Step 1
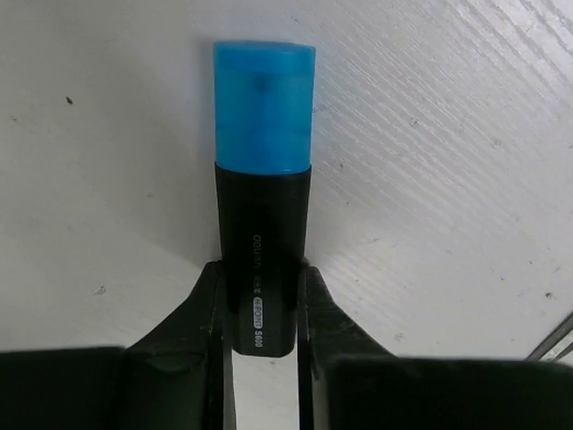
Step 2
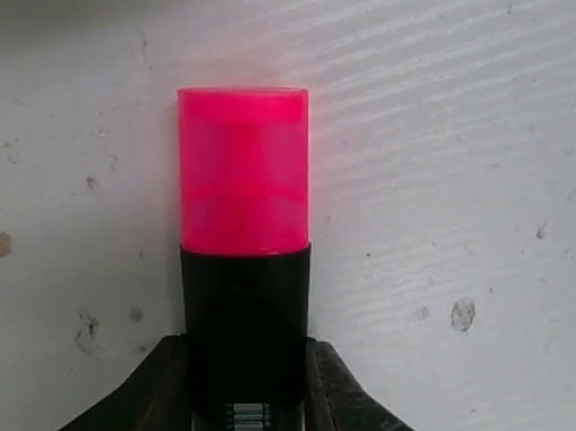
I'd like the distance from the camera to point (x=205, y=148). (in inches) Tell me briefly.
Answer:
Roughly 4.8 inches.
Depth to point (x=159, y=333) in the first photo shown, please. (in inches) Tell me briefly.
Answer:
3.4 inches, roughly.
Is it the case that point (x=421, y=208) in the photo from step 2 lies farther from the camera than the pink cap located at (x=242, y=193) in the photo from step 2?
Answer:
Yep.
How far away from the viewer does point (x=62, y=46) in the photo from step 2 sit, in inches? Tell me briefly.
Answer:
Roughly 5.2 inches from the viewpoint.
